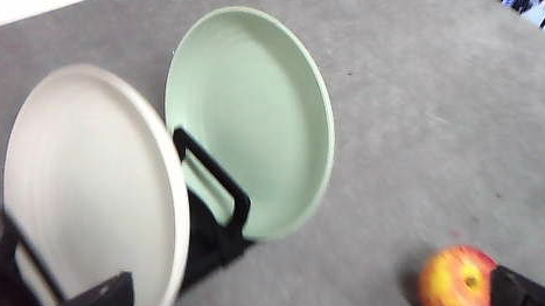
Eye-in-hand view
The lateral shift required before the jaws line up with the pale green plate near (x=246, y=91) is 6.1 cm left.
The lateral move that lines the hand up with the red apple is 12.6 cm right.
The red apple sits 46.8 cm from the camera.
